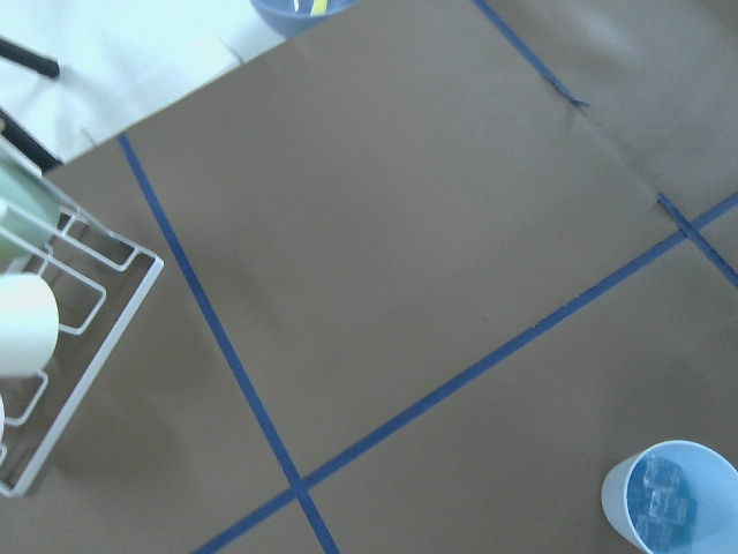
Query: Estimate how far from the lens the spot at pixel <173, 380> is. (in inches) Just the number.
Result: 18
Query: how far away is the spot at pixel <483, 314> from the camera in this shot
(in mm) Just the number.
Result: 464
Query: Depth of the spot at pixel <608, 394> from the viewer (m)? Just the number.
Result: 0.43
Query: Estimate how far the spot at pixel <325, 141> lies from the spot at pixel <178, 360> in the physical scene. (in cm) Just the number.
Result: 25
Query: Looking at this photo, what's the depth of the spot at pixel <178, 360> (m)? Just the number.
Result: 0.47
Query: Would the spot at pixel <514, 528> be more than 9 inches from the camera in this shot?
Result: Yes.
